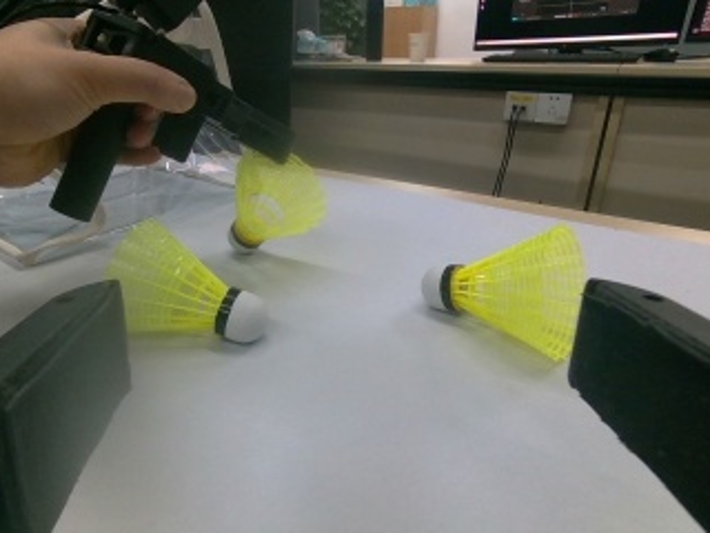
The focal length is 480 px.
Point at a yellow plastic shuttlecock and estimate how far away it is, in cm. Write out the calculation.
Pixel: (180, 300)
Edge pixels: (115, 253), (226, 339)
Size in pixels = sqrt((226 - 115)**2 + (339 - 253)**2) = 140 px
True size ~ 6.9 cm
Depth = focal length * true size / size in pixels = 480 * 6.9 / 140 = 23.7 cm
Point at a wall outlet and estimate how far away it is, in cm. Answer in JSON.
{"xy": [553, 105], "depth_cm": 128.8}
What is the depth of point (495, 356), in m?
0.240
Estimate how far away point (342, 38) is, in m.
1.877
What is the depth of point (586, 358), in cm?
8.0
